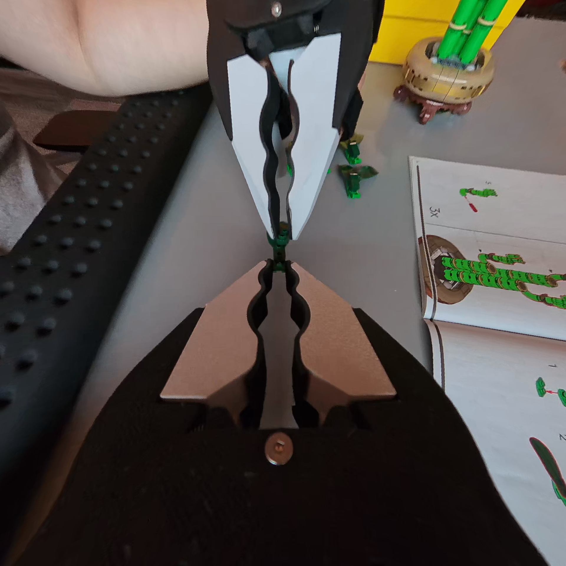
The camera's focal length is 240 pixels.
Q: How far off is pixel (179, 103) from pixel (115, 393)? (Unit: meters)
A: 0.327m
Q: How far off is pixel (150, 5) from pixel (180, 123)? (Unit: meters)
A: 0.098m
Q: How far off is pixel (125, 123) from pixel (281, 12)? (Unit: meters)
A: 0.225m
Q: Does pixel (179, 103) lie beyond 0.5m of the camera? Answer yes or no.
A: No
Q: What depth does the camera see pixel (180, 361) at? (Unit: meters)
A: 0.074m
